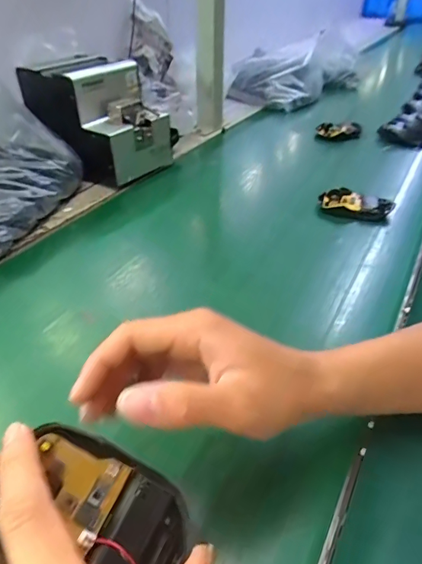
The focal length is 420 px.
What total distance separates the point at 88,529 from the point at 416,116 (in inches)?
35.94

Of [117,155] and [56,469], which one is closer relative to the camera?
[56,469]

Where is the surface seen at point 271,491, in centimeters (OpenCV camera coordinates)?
(4.3, 14.9, 29.8)

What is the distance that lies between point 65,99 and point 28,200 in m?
0.174

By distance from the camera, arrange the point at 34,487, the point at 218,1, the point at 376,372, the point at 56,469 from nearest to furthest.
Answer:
the point at 34,487 < the point at 56,469 < the point at 376,372 < the point at 218,1

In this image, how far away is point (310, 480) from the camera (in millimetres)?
298

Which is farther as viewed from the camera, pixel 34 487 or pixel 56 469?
pixel 56 469

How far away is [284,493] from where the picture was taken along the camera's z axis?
0.297 m

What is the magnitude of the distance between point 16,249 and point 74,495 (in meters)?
0.367

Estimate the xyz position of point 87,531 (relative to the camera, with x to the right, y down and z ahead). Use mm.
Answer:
(-56, 114, 191)

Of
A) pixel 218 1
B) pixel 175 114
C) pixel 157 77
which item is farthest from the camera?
pixel 157 77

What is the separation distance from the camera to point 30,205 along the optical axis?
50.0cm

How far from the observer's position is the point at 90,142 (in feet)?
1.935

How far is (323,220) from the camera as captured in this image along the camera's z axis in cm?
54.4

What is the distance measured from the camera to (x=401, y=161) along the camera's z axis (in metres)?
0.797

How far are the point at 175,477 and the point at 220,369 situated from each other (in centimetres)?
13.0

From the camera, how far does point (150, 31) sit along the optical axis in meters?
0.939

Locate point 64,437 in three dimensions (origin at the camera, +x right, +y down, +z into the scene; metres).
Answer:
(-0.071, 0.076, 0.204)

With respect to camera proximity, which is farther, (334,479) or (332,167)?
(332,167)

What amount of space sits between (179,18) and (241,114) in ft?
0.897

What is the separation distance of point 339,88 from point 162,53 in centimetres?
50.1

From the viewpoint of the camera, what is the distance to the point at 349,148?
0.811 m

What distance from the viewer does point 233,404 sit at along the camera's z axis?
0.673ft
